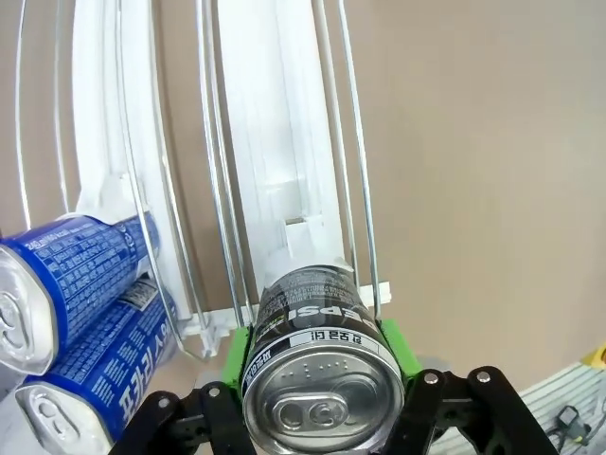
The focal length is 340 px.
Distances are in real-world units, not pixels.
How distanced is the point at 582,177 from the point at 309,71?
0.939 feet

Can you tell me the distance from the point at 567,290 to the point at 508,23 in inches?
10.73

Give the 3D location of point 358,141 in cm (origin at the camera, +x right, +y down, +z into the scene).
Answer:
(3.4, -7.2, 23.1)

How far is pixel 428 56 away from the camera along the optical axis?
0.224 m

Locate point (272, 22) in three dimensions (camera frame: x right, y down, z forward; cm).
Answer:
(-2.6, -15.4, 20.2)

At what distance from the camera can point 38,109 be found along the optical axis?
193 millimetres

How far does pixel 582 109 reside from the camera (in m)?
0.248

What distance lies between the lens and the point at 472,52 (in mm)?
226

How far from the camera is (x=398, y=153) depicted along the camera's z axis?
23.7 cm

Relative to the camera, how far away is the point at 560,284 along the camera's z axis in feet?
0.939

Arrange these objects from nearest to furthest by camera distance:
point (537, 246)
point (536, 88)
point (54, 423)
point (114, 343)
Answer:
1. point (54, 423)
2. point (114, 343)
3. point (536, 88)
4. point (537, 246)

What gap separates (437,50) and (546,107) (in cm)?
12.3

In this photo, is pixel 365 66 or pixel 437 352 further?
pixel 437 352

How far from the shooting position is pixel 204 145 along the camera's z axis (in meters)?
0.218

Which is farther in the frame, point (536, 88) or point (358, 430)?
point (536, 88)

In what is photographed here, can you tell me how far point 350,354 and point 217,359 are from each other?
7.13 inches

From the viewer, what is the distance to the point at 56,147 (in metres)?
0.202
